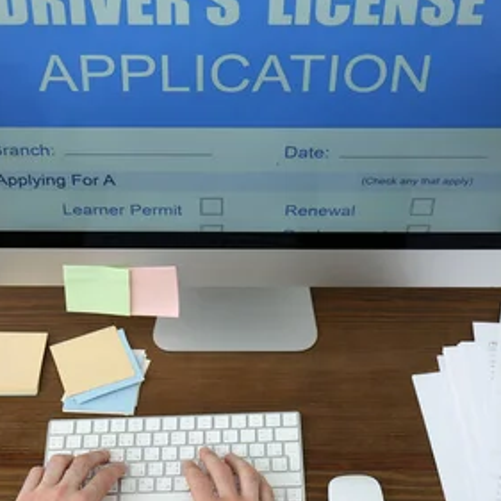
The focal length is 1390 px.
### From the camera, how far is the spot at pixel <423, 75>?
Close to 1.38 m.

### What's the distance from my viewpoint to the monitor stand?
1.63 m or so.

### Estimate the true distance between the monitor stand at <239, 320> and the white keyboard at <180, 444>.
Roughly 0.20 m.

